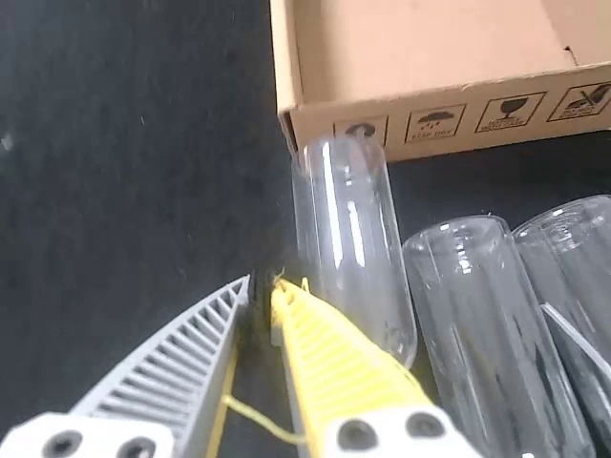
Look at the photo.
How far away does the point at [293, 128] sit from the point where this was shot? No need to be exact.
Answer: About 18 centimetres.
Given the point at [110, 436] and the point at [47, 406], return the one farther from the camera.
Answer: The point at [47, 406].
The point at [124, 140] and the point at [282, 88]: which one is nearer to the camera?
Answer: The point at [282, 88].
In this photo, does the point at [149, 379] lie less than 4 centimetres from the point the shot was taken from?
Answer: No.
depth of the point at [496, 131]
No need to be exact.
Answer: About 20 centimetres.
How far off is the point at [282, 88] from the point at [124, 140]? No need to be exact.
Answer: About 11 centimetres.
